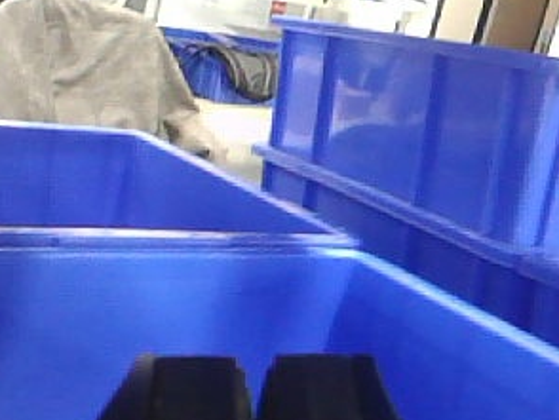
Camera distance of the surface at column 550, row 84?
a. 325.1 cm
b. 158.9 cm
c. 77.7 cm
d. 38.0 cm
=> c
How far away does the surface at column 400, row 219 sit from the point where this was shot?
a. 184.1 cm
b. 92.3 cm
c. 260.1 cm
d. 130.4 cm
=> b
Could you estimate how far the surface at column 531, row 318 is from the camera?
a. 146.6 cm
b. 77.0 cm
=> b
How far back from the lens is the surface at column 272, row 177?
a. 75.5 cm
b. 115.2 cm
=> b
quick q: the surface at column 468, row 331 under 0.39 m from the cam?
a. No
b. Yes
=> a
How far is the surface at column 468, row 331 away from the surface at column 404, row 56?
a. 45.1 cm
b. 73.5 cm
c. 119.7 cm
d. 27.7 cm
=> a
